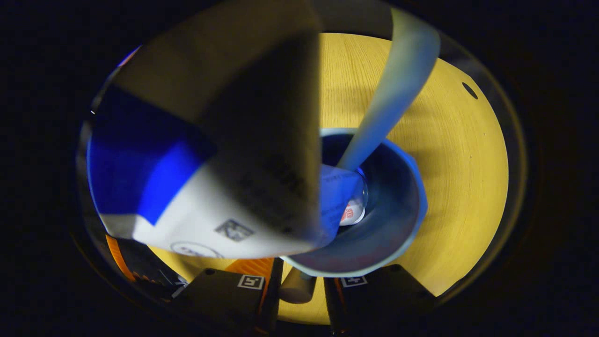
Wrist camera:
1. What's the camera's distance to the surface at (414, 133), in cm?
13.5 cm.
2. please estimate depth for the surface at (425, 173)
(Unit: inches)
5.1 in.
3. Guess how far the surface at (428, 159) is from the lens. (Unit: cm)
12.9 cm.
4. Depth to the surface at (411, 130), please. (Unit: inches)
5.4 in.
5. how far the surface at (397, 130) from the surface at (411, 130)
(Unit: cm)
2.0 cm.
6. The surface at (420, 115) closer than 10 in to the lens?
Yes.
